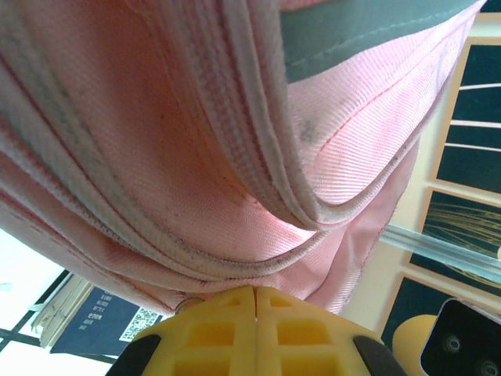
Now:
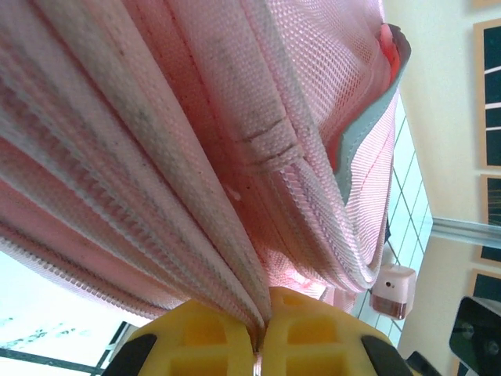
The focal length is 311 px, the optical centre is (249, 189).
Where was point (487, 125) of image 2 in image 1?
[447, 139]
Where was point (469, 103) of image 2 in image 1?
[436, 117]
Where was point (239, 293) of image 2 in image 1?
moved
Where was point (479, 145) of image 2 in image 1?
[434, 157]
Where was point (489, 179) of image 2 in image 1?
[434, 192]
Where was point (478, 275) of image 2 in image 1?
[404, 278]
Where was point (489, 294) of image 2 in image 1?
[410, 296]
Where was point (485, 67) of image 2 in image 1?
[461, 83]
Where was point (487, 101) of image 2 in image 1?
[453, 116]
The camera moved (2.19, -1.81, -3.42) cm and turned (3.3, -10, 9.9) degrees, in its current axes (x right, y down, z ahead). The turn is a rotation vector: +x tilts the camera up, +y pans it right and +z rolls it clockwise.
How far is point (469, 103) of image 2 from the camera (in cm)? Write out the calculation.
Same point in image 1: (436, 117)
Lens distortion: small
Corrected for the turn = (436, 117) rotated by (-3.3, 10, -9.9) degrees = (499, 88)
Disparity in x = 499 − 469 = 30 px
Pixels from centre = 499 − 249 = 250 px
Depth = (focal length × move right − pixels from centre × move ahead) / disparity = (311 × 2.19 − 250 × (-3.42)) / 30 = (681.09 − (-855)) / 30 = 1536.09 / 30 = 51.2 cm
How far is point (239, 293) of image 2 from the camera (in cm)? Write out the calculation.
Same point in image 1: it moved, so can't triangulate
Estimated depth ≈ 7.1 cm
